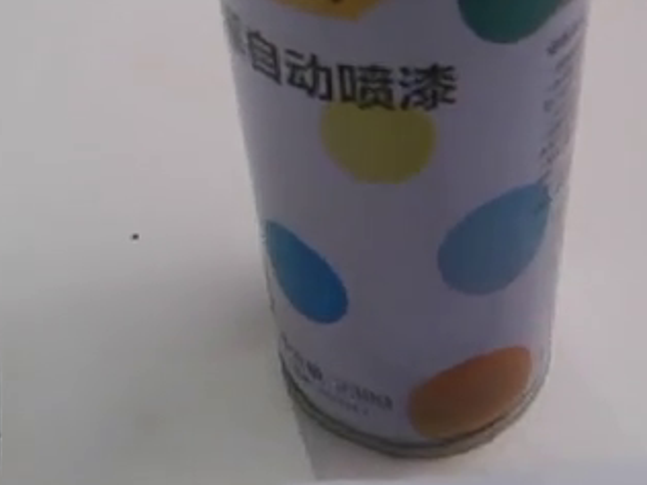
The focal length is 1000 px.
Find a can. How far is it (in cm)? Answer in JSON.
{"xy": [396, 84], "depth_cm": 13.9}
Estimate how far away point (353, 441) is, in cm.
20.6
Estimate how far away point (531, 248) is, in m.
0.173
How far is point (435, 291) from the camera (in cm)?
16.8
